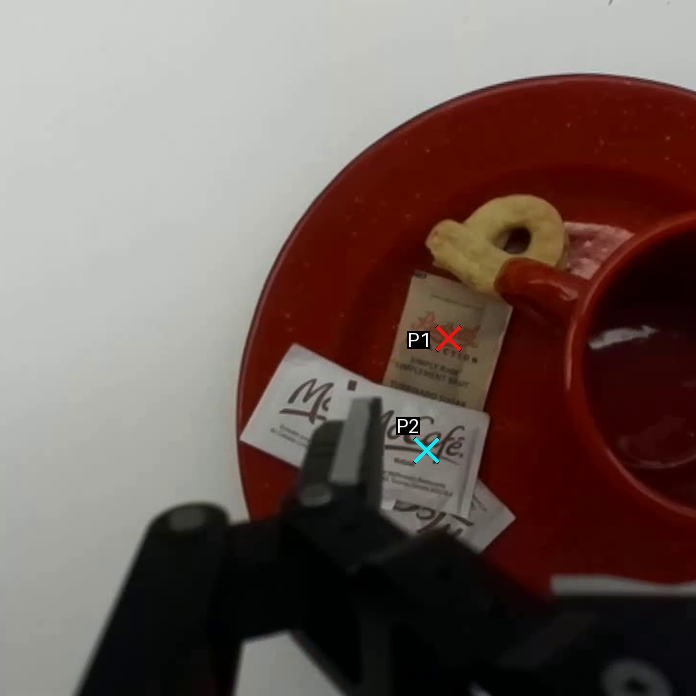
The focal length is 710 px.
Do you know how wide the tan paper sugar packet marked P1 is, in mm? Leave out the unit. 42
